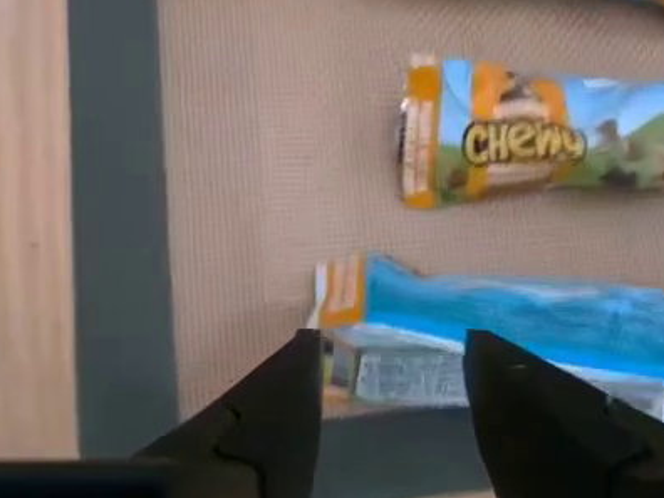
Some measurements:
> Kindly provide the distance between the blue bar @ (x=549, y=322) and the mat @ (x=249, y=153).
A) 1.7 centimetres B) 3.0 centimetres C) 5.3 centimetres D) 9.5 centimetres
D
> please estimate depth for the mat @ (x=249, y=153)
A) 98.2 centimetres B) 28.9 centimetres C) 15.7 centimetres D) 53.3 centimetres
C
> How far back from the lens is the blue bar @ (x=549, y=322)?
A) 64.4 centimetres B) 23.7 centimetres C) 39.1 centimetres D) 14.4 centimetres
D
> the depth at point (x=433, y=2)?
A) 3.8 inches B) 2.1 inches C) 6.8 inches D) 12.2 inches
C
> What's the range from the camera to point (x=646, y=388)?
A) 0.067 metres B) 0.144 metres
B
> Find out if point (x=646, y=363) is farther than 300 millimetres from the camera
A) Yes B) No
B
